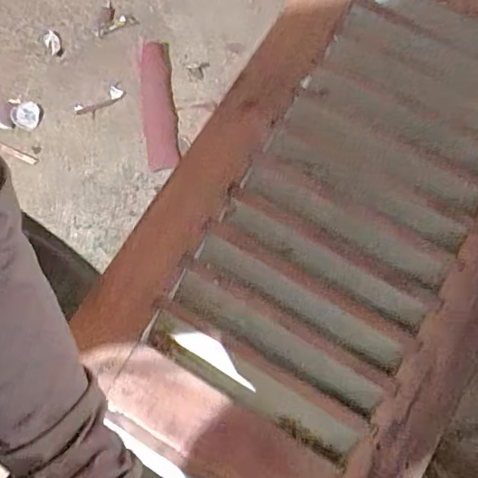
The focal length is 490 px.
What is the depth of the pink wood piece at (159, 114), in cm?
140.6
